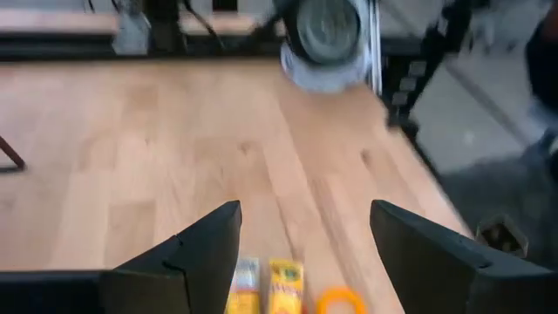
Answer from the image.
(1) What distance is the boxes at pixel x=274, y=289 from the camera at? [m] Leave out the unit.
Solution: 0.251
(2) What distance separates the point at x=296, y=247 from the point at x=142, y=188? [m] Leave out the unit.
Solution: 0.192
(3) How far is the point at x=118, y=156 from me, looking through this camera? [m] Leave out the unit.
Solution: 0.356
